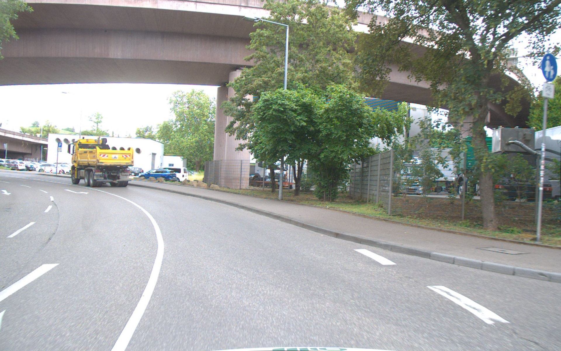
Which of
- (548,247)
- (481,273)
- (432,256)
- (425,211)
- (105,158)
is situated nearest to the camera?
(481,273)

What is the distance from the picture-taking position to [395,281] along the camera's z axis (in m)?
6.68

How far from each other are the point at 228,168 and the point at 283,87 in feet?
44.0

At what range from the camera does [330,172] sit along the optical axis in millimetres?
23977

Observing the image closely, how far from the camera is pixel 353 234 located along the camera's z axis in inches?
422

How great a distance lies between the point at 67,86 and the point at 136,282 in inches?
1592

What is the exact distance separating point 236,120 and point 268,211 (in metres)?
14.4

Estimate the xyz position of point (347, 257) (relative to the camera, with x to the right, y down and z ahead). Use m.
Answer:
(1.15, 1.48, 8.65)

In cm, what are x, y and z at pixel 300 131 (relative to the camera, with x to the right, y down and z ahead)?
(74, -184, 2210)

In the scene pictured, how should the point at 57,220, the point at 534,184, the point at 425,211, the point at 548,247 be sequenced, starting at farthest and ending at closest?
the point at 534,184
the point at 425,211
the point at 57,220
the point at 548,247

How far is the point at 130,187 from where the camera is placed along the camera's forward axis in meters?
34.2

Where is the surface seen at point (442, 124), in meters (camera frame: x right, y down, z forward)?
(4.20, -1.23, 12.62)

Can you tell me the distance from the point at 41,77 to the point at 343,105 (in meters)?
30.1

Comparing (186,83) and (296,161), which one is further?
(186,83)

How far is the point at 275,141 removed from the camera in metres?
21.8

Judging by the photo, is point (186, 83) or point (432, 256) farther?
point (186, 83)

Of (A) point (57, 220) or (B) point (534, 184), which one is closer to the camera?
(A) point (57, 220)

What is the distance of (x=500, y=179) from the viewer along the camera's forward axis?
54.5 feet

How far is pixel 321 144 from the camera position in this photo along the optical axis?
22.9 metres

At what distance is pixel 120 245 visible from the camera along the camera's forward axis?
9.87 meters

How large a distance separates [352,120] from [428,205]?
490cm

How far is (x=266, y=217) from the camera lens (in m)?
15.9

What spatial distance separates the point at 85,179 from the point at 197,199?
15568mm
